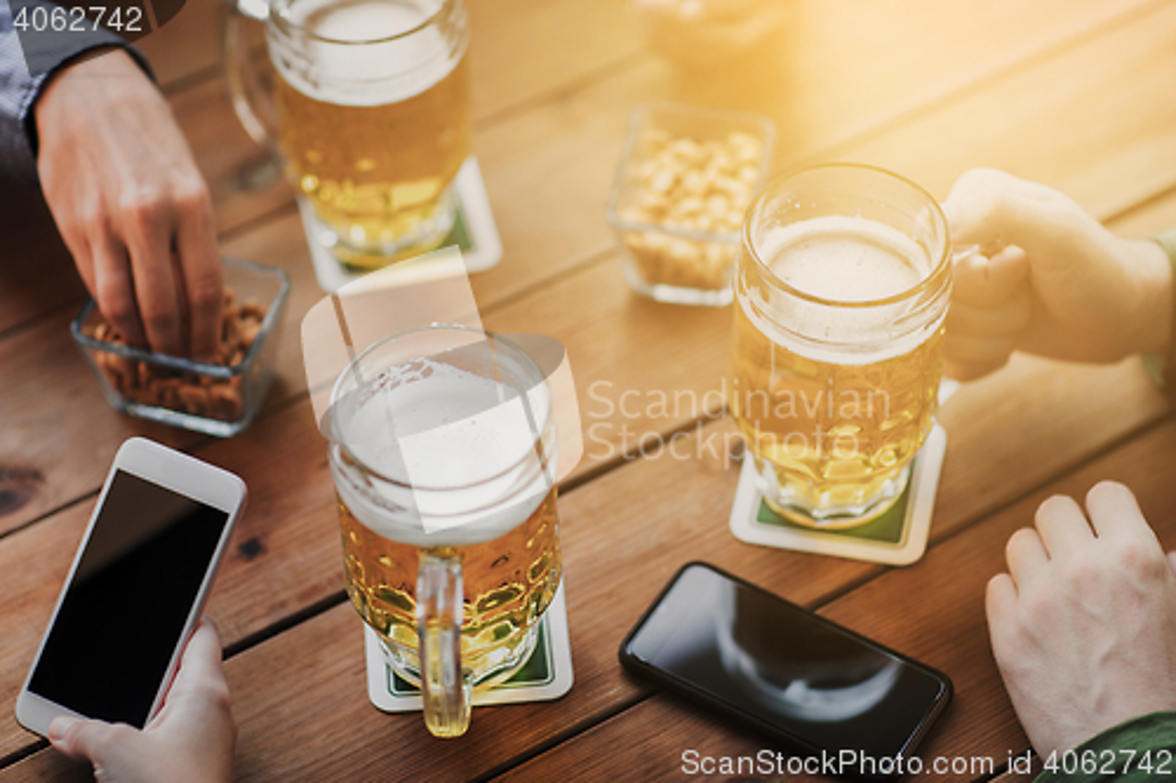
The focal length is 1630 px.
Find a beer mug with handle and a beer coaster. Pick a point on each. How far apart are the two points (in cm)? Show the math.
Beer mug with handle: at (448, 506), depth ≈ 60.9 cm
Beer coaster: at (866, 537), depth ≈ 74.7 cm
Gap across the image ≈ 18.1 cm
Depth gap = 74.7 - 60.9 = 13.8 cm
Total distance = √(gap across the image² + depth gap²) = √(18.1² + 13.8²) = 22.8 cm
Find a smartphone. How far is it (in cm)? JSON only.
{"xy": [786, 671], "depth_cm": 69.6}
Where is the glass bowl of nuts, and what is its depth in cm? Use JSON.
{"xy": [191, 379], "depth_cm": 77.5}
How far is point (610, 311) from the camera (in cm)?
83.8
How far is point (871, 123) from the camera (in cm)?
90.2
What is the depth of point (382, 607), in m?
0.662
